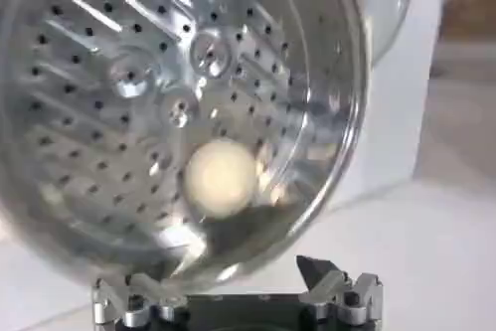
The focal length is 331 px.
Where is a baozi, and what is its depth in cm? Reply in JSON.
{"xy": [220, 177], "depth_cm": 30.7}
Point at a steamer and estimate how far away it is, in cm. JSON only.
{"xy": [96, 120], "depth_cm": 26.8}
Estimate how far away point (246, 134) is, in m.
0.331
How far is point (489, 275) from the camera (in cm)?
46.1
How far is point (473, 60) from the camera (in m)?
1.251
